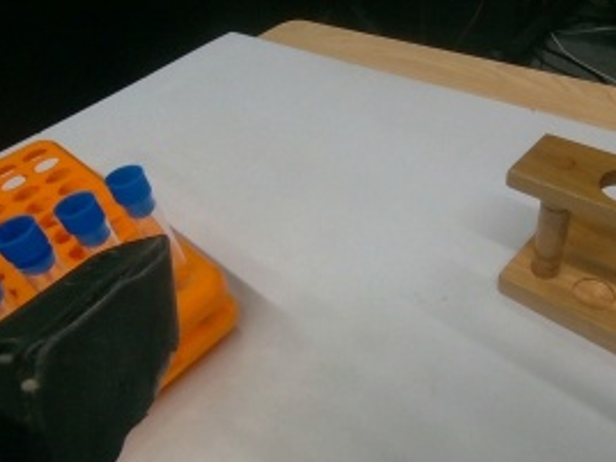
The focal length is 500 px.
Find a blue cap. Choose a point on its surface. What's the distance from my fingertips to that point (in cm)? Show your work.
Where the fingertips would meet: pixel (406, 256), depth ≈ 11.2 cm
Blue cap: pixel (125, 180), depth ≈ 20.7 cm
Ahead = object depth − fingertip depth = 20.7 − 11.2 = 9.5 cm
Right of the fingertips ≈ -10.9 cm
Down from the fingertips ≈ -2.6 cm
Straight-line distance = √(ahead² + right² + down²) = √(9.5² + (-10.9)² + (-2.6)²) = 14.7 cm
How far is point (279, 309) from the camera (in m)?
0.291
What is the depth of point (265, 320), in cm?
28.7
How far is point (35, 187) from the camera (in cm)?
33.2
